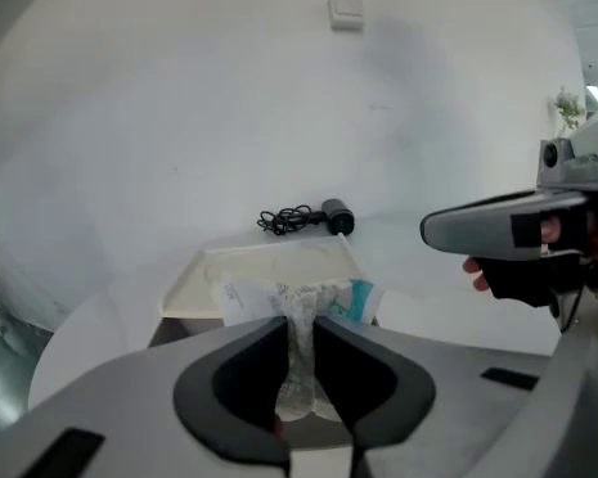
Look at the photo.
The point at x=398, y=121 or the point at x=304, y=52: which one is farther away from the camera? Tell me briefly. -> My answer is the point at x=398, y=121.
The point at x=398, y=276 or the point at x=435, y=172: which one is farther away from the camera? Tell me briefly. -> My answer is the point at x=435, y=172.
The point at x=234, y=73 or the point at x=453, y=194: which one is farther away from the camera? Tell me briefly. -> My answer is the point at x=453, y=194.
Distance of the point at x=461, y=243 from the lens? Round it. Tell me briefly. -> Maybe 9 cm.
What's the as-the-crow-flies distance from the point at x=453, y=194 to the point at x=398, y=276? Round it. Tell me briefly. -> Straight line: 47 cm.
